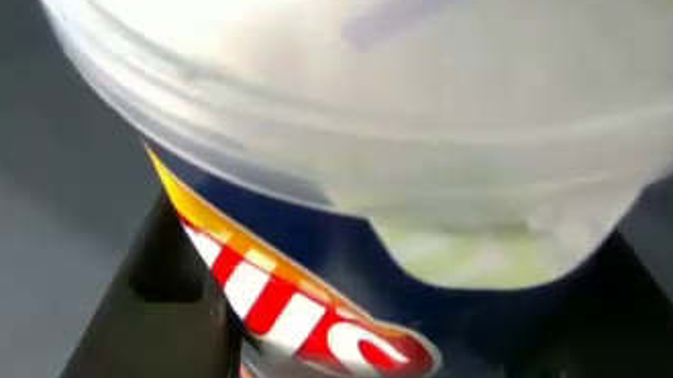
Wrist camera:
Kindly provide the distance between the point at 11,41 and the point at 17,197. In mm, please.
101 mm
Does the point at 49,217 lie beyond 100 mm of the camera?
yes
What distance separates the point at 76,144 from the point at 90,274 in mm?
71 mm
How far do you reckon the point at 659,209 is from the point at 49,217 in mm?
276 mm
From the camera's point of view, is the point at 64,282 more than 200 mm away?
yes
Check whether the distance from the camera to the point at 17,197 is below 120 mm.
no
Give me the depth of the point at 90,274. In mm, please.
285 mm
